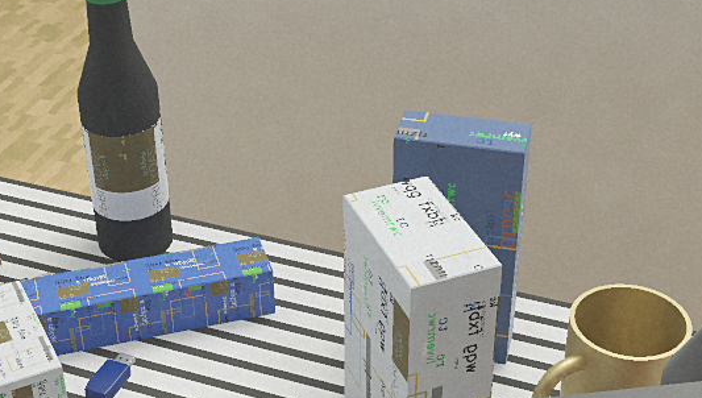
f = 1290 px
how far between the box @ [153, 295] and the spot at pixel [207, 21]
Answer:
About 18.4 in.
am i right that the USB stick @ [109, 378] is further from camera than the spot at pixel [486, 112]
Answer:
No.
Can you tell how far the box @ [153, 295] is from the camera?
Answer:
I'd estimate 35.7 in.
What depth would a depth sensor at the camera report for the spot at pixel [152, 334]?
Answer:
Its depth is about 36.5 in.
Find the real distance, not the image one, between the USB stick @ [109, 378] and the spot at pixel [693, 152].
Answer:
~23.4 in
